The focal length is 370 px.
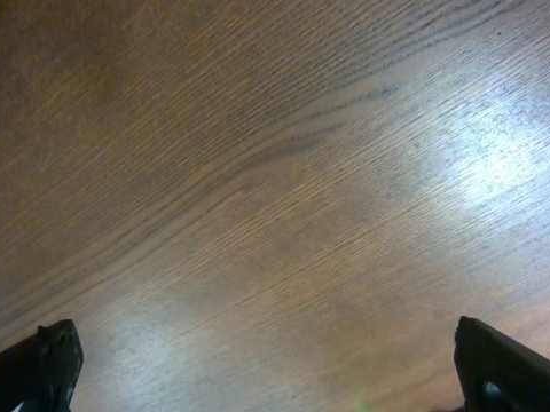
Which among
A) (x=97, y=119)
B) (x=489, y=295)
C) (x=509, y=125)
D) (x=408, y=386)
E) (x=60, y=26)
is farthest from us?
(x=408, y=386)

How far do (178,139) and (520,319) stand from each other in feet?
0.964

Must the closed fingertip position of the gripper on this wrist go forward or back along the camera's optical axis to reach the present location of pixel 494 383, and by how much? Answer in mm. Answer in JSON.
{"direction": "back", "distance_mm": 18}

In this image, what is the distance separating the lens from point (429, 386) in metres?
0.333

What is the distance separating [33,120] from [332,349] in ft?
0.863

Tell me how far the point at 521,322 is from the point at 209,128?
285mm

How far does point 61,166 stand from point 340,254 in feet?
0.601

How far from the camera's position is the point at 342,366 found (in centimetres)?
31.3

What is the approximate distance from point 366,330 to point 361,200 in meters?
0.117

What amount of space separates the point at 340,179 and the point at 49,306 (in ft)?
0.730

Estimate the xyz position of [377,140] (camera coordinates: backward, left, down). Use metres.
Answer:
(-0.216, -0.059, -0.038)

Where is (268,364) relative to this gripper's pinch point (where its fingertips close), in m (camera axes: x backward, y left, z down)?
(-0.210, 0.001, 0.096)

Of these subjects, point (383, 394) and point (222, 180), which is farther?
point (383, 394)

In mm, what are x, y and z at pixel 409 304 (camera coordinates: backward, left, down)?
(-282, -101, 74)

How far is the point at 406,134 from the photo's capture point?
216mm

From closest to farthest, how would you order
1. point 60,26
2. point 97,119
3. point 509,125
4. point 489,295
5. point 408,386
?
point 60,26 < point 97,119 < point 509,125 < point 489,295 < point 408,386

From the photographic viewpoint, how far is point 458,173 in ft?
0.758

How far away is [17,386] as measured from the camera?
7.4cm

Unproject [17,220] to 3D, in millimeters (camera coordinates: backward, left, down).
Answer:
(-224, 161, 9)

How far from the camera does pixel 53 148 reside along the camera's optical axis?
0.204 m

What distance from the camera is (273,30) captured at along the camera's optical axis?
0.184 meters

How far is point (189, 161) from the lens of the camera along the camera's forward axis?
0.214 m

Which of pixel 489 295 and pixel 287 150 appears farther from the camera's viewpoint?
pixel 489 295

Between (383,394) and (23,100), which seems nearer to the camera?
(23,100)

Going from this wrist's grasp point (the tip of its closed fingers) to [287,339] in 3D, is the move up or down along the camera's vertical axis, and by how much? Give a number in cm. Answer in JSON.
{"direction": "down", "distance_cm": 7.0}

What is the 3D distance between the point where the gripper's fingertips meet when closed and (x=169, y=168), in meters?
0.145

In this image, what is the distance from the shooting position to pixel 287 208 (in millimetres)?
234
